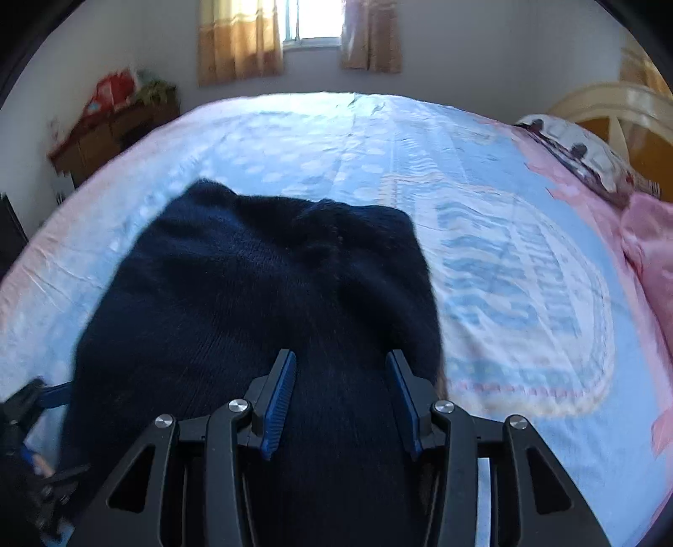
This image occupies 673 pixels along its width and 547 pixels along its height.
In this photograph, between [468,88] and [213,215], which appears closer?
[213,215]

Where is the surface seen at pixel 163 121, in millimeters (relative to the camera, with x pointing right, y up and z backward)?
(-1469, 1396, -1423)

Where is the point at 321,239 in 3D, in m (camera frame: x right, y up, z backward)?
(-0.011, 0.031, -0.160)

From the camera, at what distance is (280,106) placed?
0.63m

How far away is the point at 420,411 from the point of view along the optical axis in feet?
0.24

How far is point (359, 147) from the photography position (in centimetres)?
38.7

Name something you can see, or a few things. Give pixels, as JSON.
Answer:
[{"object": "wooden cabinet", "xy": [114, 131]}]

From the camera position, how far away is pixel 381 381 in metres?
0.12

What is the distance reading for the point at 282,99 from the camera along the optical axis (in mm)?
754

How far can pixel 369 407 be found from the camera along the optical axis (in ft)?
0.36

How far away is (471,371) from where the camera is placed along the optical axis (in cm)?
15.6

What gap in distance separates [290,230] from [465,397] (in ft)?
0.53

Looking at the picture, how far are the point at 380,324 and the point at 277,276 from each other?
6.3 centimetres

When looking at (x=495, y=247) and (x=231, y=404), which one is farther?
(x=495, y=247)

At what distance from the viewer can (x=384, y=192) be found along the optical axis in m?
0.29

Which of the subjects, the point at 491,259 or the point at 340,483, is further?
the point at 491,259

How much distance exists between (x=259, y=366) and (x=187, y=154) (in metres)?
0.52

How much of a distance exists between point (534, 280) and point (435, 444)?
23.1 cm
